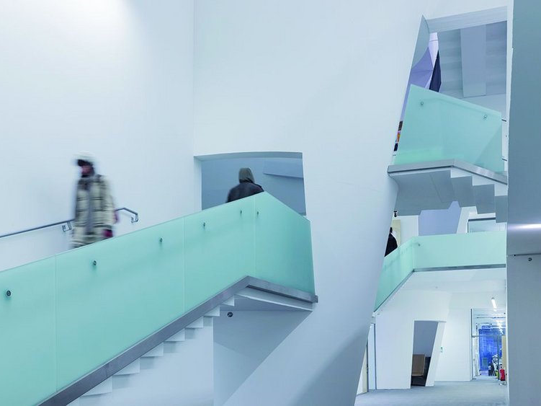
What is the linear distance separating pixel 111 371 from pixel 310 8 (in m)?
8.06

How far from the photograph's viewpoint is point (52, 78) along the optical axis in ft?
27.8

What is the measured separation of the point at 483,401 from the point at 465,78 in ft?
25.6

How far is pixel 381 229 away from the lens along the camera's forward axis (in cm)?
1174

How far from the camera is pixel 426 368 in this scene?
2766cm

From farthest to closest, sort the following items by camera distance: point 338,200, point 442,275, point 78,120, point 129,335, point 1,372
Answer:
point 442,275
point 338,200
point 78,120
point 129,335
point 1,372

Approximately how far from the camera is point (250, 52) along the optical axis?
1228 cm

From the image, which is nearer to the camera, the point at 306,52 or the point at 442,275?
the point at 306,52

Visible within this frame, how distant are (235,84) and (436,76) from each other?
8114 mm

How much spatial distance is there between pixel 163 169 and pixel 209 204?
761cm

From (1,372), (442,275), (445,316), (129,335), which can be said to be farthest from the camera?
(445,316)

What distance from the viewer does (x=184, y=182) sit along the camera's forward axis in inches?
468

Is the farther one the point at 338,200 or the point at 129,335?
the point at 338,200

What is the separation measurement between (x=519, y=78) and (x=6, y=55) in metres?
5.84

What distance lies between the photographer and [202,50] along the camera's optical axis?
12552mm

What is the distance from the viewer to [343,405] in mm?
12323

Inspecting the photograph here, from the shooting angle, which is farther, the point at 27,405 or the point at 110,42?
the point at 110,42

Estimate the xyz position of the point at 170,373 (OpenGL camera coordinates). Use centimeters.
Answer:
(-136, -232, -982)

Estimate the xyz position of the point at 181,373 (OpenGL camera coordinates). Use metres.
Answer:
(-1.24, -2.36, -9.98)

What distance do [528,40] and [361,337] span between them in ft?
30.7

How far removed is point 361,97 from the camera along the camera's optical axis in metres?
11.6

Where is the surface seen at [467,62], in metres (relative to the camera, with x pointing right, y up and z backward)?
(4.53, 3.24, -16.57)

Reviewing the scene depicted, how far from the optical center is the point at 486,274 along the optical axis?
62.9 ft
